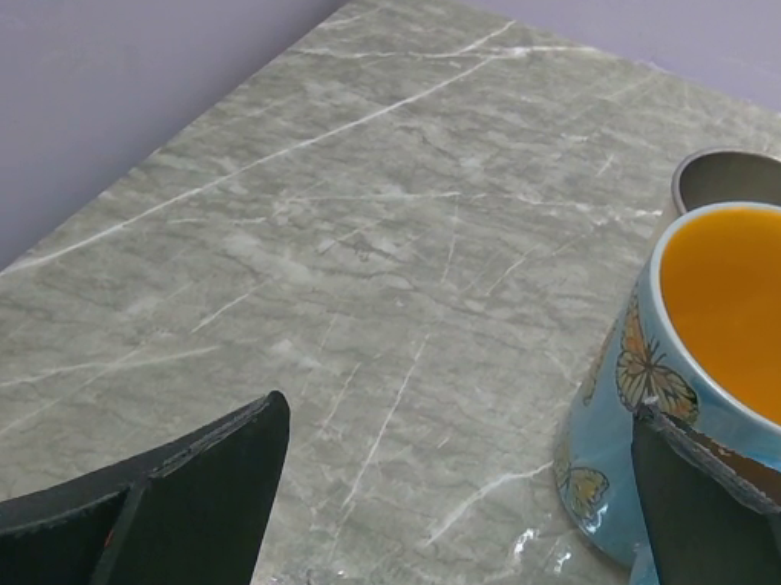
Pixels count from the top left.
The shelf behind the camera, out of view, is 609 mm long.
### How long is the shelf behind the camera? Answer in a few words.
609 mm long

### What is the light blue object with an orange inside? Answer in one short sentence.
It is a mug decorated with butterflies.

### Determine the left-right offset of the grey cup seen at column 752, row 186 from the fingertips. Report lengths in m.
Right by 0.125 m

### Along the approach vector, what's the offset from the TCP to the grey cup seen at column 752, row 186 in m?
0.143 m

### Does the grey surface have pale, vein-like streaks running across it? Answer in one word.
Yes

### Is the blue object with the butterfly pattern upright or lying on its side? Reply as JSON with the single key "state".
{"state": "upright"}

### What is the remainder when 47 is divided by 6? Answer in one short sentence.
The remainder is 5.

